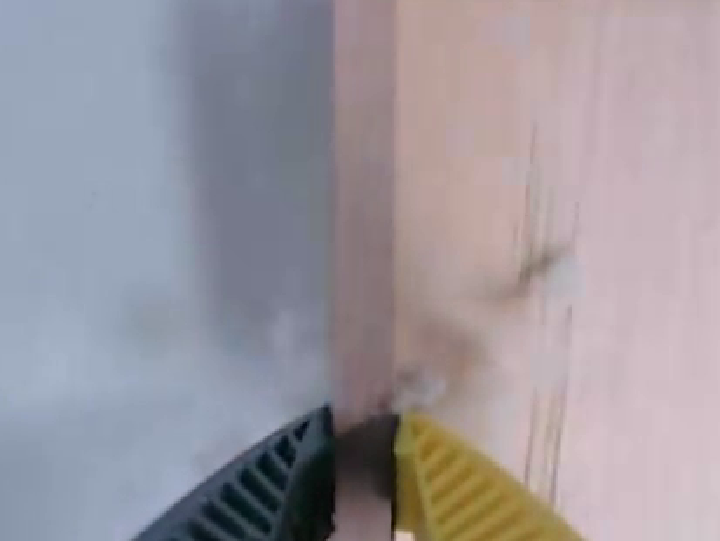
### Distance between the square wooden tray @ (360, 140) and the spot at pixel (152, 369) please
Best guess: 58 millimeters.

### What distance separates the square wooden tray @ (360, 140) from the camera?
It's 121 millimeters away.

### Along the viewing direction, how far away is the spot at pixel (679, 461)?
Maybe 143 millimeters.

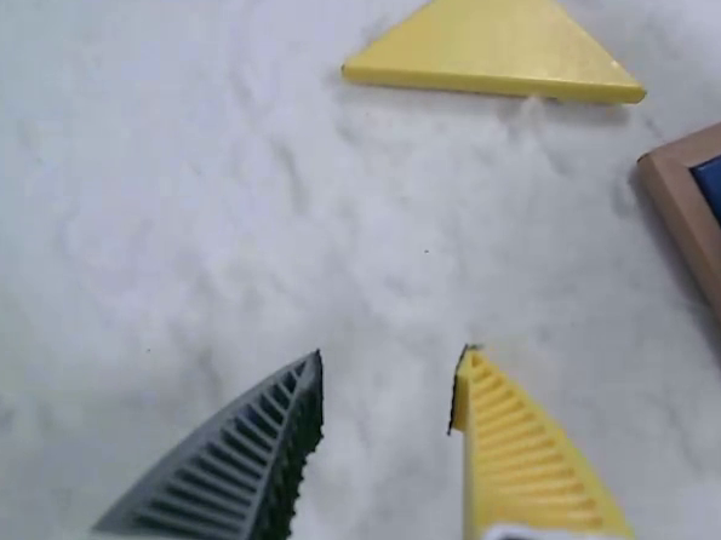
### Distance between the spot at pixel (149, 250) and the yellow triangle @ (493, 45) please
Best guess: 115 millimeters.

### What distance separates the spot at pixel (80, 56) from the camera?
It's 166 millimeters away.

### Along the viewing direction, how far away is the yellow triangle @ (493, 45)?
Maybe 158 millimeters.

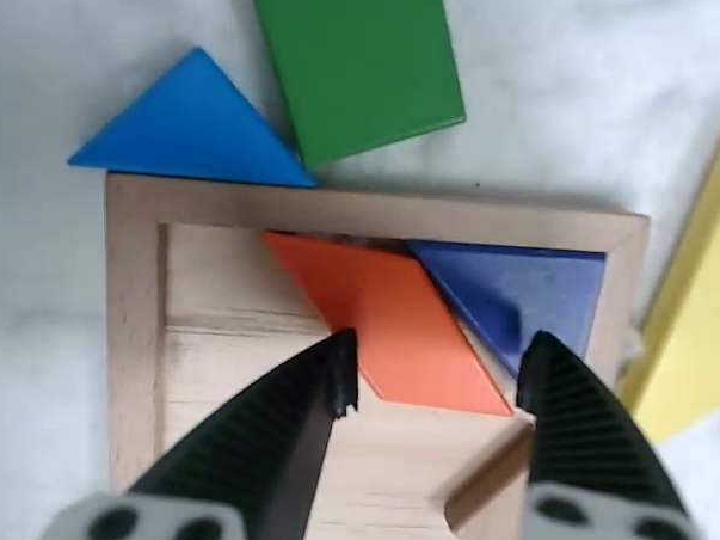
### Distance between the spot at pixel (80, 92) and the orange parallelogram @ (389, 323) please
Best guess: 78 millimeters.

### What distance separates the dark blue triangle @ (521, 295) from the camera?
It's 125 millimeters away.

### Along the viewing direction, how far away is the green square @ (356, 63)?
Maybe 104 millimeters.

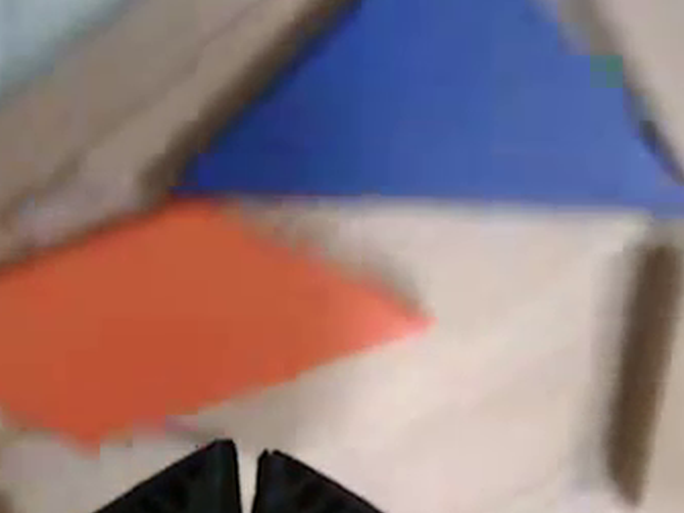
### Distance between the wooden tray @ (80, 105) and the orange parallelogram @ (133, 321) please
Best guess: 29 millimeters.

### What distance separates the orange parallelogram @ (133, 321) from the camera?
It's 122 millimeters away.

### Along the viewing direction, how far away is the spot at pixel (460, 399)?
Maybe 133 millimeters.

